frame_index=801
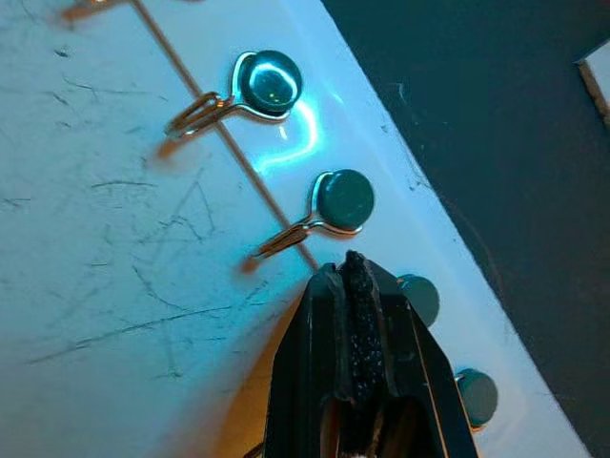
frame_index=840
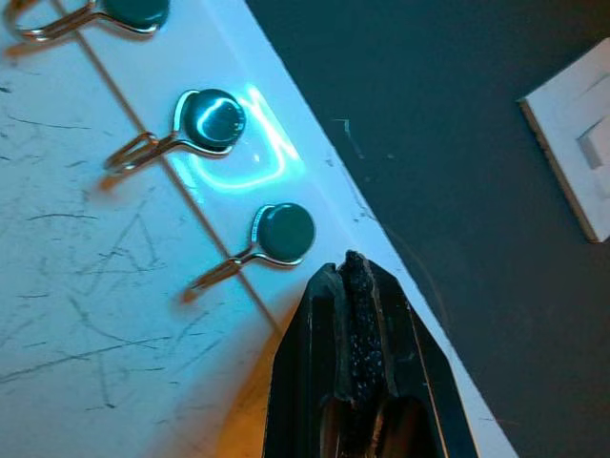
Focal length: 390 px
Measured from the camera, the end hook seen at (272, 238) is 4.6 inches away.
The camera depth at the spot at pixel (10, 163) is 4.0 inches.
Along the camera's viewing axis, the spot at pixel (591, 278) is 7.5 inches out.
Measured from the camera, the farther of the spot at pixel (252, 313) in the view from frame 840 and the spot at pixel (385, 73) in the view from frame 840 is the spot at pixel (385, 73) in the view from frame 840.
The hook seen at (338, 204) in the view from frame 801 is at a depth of 4.6 inches.
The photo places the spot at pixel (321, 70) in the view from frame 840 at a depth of 5.5 inches.
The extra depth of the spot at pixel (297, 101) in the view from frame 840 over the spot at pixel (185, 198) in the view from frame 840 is 0.8 inches.
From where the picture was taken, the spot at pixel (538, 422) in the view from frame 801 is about 5.9 inches away.
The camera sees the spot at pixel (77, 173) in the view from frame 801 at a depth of 3.9 inches.
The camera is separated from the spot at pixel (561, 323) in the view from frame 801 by 6.3 inches.
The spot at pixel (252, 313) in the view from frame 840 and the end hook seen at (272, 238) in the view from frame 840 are 1.0 inches apart.
